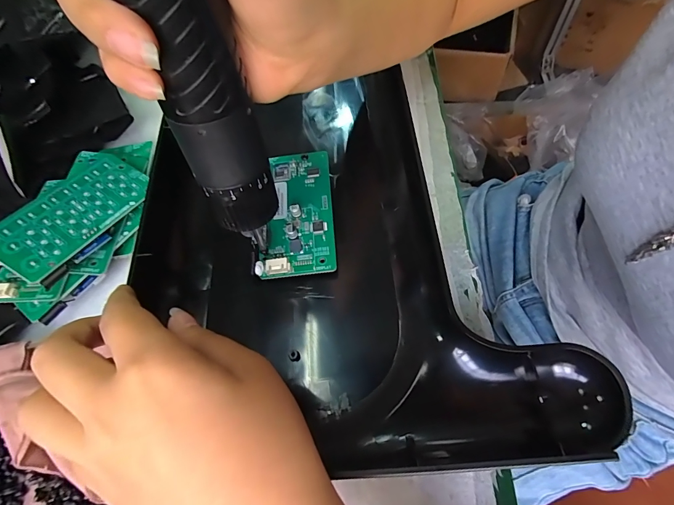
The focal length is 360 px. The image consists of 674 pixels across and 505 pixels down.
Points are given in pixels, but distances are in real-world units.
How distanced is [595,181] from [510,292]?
0.600 ft

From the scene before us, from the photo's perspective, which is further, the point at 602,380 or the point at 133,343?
the point at 602,380

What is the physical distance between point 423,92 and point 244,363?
0.256 metres

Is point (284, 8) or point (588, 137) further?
point (588, 137)

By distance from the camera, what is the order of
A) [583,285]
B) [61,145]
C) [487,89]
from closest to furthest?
1. [61,145]
2. [583,285]
3. [487,89]

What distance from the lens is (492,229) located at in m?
0.434

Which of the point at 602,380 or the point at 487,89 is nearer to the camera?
the point at 602,380

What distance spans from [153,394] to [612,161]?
25.9 centimetres

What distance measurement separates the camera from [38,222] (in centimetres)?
21.7

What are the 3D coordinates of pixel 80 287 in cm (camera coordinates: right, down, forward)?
(-15.8, 2.1, 22.2)

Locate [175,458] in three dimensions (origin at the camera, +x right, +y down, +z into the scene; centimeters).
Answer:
(-4.9, 6.3, 11.0)

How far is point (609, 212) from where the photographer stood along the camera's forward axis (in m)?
0.221

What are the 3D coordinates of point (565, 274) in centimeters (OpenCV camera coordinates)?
(21.6, 2.1, 34.0)

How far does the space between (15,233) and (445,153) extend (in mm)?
280

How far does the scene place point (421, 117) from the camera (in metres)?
0.282

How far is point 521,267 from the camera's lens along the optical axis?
1.303 ft

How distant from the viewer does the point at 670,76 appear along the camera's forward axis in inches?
6.94

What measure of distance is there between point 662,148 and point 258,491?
23.9cm

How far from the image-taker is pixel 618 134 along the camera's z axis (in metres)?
0.204

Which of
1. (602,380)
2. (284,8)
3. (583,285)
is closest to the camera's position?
(284,8)

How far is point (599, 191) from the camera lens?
0.741 ft

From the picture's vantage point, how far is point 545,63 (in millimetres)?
1319

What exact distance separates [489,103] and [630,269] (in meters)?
1.098
